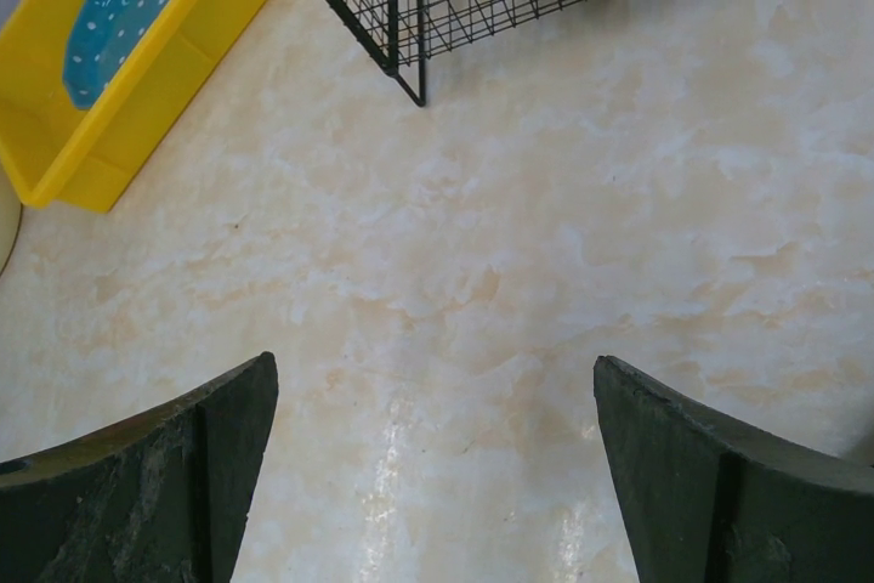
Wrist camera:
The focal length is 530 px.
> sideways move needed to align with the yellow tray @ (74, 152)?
About 291 millimeters to the left, I think.
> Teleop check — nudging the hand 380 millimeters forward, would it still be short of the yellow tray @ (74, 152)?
No.
